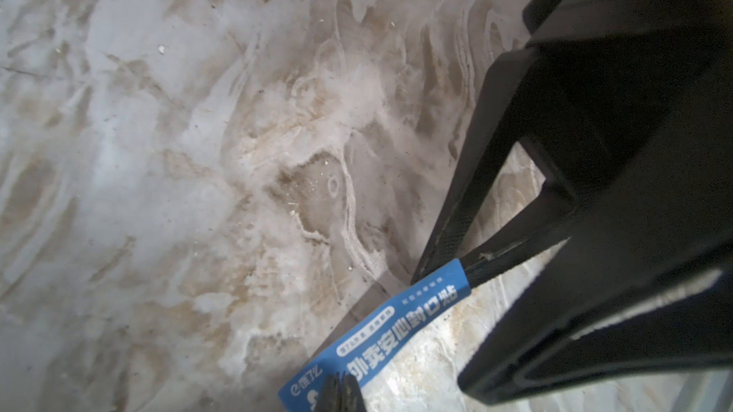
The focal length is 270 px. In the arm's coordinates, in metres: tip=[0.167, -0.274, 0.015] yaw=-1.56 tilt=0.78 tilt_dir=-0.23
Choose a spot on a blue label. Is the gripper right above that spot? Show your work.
Blue label: pixel (383, 343)
Spot straight below the gripper: (338, 383)
Error right in the picture ≈ 0.014 m
Error up in the picture ≈ 0.014 m
Picture right, in the arm's axes = (cos(yaw), sin(yaw)) = (cos(-1.56), sin(-1.56)) = (0.011, -1.000)
Picture up, in the arm's axes = (-sin(yaw), cos(yaw)) = (1.000, 0.011)
Move = error right * picture right + error up * picture up = 0.014 * (0.011, -1.000) + 0.014 * (1.000, 0.011) = (0.014, -0.014) m
New position = tip + move = (0.167, -0.274) + (0.014, -0.014) = (0.181, -0.288) m
Length of the move = sqrt(0.014^2 + (-0.014)^2) = 0.01980 m
Lined up (within 0.02 m)? 0.01980 < 0.02, so yes
